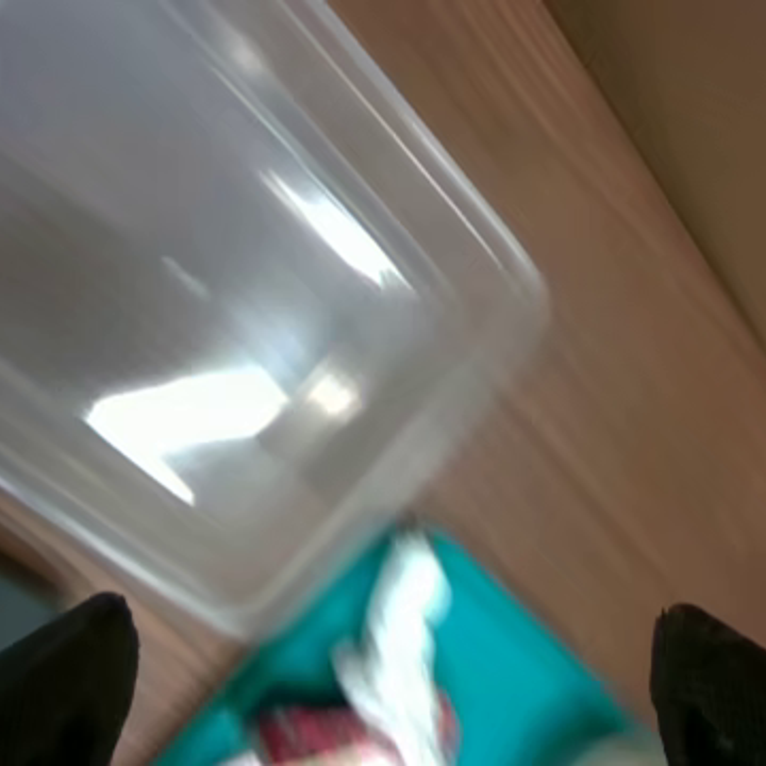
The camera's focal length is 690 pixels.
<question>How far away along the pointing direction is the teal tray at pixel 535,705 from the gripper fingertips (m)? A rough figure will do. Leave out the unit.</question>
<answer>0.23</answer>
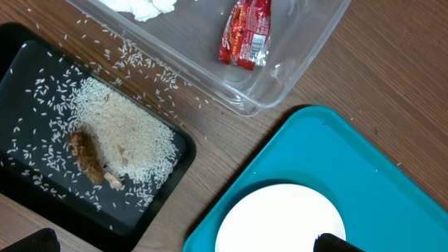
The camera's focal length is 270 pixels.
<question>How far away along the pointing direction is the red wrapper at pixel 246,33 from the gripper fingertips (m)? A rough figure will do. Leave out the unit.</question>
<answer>0.28</answer>
